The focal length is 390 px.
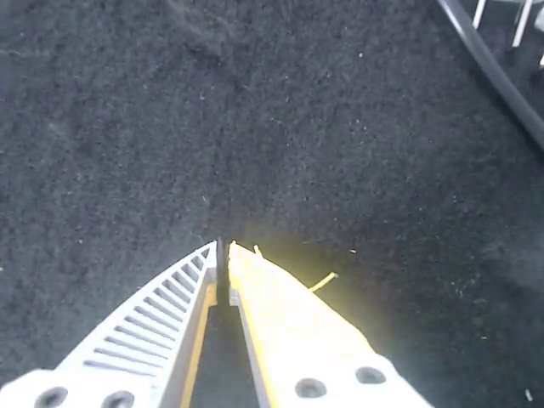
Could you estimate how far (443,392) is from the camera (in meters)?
0.118

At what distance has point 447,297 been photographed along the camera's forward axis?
12.0cm

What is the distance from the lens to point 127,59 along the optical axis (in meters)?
0.131

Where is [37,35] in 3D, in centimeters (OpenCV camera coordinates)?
(-7.8, -5.7, 13.5)

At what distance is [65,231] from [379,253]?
0.104m

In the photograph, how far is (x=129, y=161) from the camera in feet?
0.427

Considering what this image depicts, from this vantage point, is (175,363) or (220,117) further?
(220,117)

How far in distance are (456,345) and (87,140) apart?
0.135 meters

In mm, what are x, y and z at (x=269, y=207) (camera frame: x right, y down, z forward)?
(2, 3, 125)

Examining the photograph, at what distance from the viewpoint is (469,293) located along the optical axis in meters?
0.119

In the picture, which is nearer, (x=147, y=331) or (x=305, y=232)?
(x=147, y=331)

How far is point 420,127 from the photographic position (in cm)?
12.2

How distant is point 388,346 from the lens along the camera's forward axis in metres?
0.121

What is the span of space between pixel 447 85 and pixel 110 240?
11.9cm

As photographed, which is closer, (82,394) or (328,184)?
(82,394)

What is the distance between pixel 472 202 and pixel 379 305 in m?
0.043

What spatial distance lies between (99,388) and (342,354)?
0.147ft

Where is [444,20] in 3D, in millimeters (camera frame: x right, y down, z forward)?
(57, -56, 122)

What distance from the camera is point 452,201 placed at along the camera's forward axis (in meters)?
0.120

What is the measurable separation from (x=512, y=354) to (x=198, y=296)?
0.096 metres

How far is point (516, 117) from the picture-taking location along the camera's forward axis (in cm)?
11.9
